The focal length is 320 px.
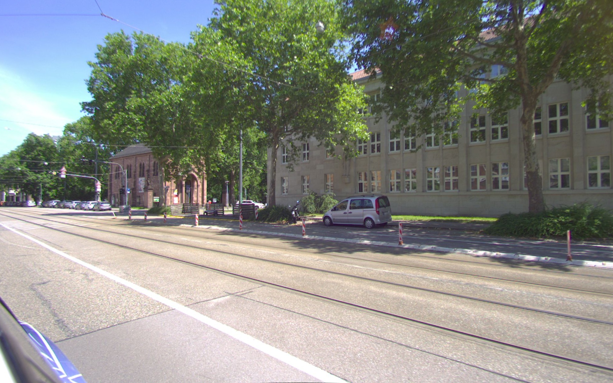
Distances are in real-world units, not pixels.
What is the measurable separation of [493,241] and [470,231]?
11.3 ft

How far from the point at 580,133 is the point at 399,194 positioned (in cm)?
1219

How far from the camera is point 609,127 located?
1892cm

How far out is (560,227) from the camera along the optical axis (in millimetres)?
12216

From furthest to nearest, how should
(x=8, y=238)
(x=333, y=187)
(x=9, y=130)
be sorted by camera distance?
(x=333, y=187), (x=9, y=130), (x=8, y=238)

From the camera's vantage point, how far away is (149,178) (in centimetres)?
5529

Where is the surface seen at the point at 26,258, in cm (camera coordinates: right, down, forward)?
(-717, 173, 831)

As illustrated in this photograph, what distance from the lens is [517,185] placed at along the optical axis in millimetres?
21590

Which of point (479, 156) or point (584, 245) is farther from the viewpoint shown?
point (479, 156)

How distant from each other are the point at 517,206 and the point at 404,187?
326 inches

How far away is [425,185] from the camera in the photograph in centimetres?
2603

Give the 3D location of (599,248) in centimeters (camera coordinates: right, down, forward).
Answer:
(931, 177, 995)

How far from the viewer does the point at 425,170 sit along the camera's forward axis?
26062mm

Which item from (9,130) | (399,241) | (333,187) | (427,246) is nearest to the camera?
(427,246)

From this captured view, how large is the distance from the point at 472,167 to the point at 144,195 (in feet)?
153

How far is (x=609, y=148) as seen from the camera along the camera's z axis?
61.6ft

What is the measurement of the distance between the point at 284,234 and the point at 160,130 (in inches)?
1086

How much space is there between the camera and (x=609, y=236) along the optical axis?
11.6 m

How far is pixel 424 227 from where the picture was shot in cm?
1736

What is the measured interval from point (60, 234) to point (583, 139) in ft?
95.5

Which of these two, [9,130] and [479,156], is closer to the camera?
[9,130]

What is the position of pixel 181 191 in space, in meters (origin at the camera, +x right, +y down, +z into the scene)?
(-20.29, 0.13, 53.67)

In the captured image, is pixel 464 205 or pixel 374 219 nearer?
pixel 374 219
